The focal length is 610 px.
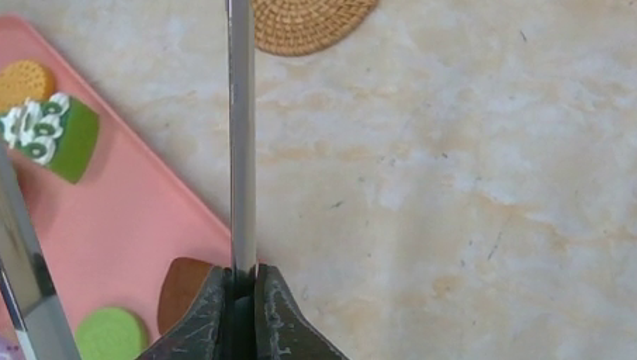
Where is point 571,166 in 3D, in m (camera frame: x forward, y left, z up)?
(0.328, -0.131, 0.007)

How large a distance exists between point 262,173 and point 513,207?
13.9 centimetres

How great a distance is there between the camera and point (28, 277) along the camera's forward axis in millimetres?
128

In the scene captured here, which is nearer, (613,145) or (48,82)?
(613,145)

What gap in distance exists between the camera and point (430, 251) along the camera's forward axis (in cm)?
32.5

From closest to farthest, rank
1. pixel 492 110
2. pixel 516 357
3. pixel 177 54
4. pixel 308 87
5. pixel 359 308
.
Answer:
1. pixel 516 357
2. pixel 359 308
3. pixel 492 110
4. pixel 308 87
5. pixel 177 54

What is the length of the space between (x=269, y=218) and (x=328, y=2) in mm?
142

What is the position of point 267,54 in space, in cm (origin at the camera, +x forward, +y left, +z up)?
(38.5, 3.3, 7.9)

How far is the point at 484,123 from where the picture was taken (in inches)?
13.55

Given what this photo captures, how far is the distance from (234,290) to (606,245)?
0.806ft

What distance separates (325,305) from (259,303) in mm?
213

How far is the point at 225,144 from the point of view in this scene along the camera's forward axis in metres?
0.368

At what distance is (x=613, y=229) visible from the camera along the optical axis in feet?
1.027

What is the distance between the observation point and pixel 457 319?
310 mm

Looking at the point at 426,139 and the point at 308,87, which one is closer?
the point at 426,139

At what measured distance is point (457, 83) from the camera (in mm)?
355

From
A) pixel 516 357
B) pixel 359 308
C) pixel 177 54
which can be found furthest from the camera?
pixel 177 54

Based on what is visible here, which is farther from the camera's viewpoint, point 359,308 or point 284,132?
point 284,132

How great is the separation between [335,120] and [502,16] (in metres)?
0.114

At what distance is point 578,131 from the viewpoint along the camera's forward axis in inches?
13.13

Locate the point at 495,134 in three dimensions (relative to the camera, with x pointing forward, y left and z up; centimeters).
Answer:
(34.1, -9.5, 2.5)

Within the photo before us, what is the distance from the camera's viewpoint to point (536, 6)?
36.4 cm

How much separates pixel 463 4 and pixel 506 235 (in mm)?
143
